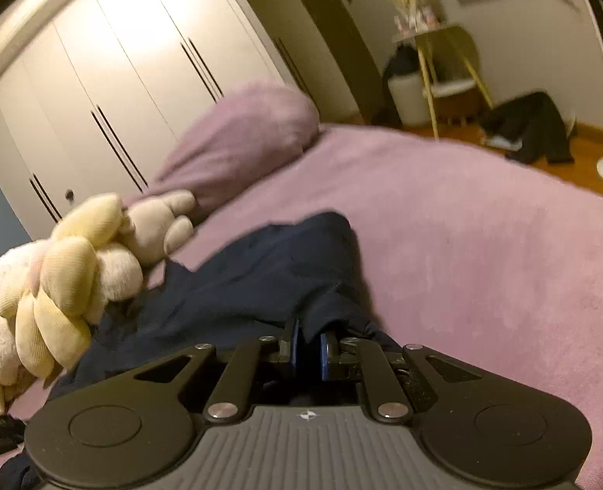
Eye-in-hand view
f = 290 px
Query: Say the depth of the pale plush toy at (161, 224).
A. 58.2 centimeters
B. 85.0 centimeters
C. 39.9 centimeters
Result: A. 58.2 centimeters
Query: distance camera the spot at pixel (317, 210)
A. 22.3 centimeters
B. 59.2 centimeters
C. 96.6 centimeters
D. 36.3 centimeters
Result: D. 36.3 centimeters
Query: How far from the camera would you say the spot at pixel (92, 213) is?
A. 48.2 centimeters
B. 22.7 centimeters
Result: A. 48.2 centimeters
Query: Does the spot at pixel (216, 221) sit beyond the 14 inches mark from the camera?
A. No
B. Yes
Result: B. Yes
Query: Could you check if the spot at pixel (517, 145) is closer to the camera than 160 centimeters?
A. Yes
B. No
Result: A. Yes
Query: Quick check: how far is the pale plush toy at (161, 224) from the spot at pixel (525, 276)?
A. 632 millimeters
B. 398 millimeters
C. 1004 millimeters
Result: A. 632 millimeters
